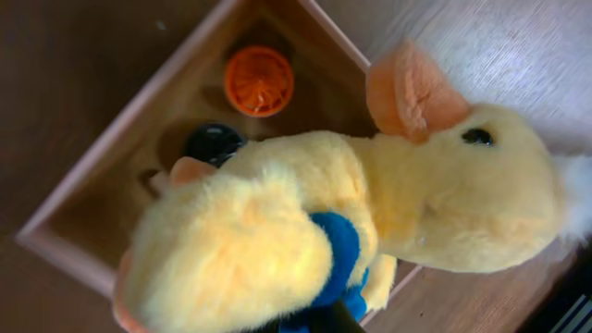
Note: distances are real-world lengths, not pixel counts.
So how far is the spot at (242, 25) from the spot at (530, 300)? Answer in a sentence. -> It's about 42.6 centimeters.
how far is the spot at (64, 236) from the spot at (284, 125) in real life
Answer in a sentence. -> I'd say 21.0 centimeters.
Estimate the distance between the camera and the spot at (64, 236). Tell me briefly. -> 25.2 centimeters.
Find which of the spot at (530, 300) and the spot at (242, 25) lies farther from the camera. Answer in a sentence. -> That would be the spot at (530, 300).
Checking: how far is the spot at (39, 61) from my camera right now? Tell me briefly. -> Roughly 22.2 centimeters.
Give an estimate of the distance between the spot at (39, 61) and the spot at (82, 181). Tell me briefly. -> Roughly 9.5 centimeters in a straight line.
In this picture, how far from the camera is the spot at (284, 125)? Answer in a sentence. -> It's 25.9 centimeters away.
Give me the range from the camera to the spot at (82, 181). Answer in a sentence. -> I'd estimate 24.5 centimeters.
